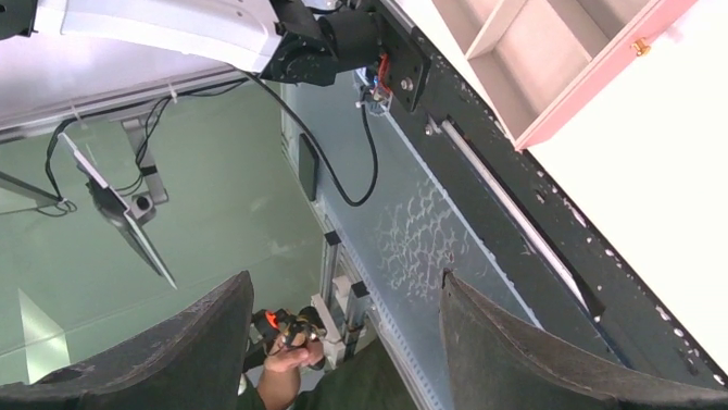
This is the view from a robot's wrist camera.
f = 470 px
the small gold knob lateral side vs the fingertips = right
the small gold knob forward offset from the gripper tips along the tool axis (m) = 0.16
